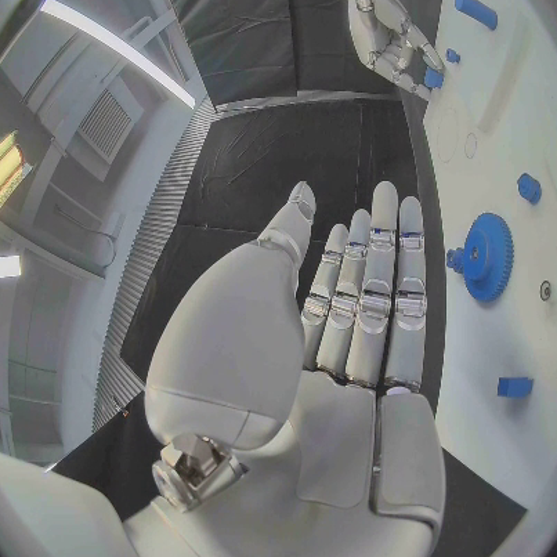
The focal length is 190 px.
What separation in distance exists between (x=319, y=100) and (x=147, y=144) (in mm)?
1652

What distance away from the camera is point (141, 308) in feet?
3.001

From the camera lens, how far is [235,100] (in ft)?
3.466

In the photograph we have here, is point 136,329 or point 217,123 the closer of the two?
point 136,329

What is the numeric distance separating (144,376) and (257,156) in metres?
1.117

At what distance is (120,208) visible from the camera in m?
1.257

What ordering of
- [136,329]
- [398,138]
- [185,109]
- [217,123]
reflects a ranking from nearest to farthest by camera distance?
[398,138]
[136,329]
[217,123]
[185,109]

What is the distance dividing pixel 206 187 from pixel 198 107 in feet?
3.349

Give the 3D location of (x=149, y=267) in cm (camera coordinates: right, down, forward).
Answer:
(-83.8, -4.6, 104.3)

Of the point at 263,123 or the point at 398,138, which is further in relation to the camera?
the point at 263,123

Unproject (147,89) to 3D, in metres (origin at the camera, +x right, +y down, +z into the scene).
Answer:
(-1.472, -1.658, 1.321)

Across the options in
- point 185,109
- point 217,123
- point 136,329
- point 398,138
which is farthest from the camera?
point 185,109

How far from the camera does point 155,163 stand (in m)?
1.307

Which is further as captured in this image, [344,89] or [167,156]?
[167,156]

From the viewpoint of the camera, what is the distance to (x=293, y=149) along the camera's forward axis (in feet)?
2.859

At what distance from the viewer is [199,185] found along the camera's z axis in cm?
104.9

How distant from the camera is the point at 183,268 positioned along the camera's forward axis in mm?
927

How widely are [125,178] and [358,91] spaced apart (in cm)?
205.2

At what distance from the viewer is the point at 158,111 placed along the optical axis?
4.946 ft

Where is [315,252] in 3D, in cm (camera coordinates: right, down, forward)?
(14.6, -8.2, 71.3)

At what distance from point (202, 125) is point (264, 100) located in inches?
22.50

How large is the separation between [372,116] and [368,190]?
0.432m

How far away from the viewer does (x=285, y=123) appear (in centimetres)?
93.9
